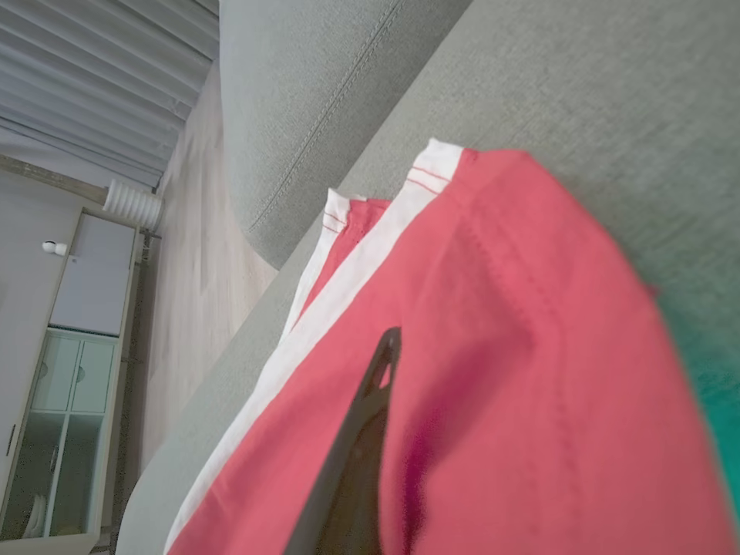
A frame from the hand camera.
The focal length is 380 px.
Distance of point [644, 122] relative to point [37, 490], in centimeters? It's about 229.4 centimeters.
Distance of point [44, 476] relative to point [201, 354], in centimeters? It's about 91.9 centimeters.
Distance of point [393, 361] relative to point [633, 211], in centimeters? It's about 6.7 centimeters.
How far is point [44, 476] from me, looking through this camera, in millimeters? About 1624 millimeters from the camera.
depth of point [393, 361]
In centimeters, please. 8.7 centimeters or so.
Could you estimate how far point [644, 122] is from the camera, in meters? Around 0.090 meters.
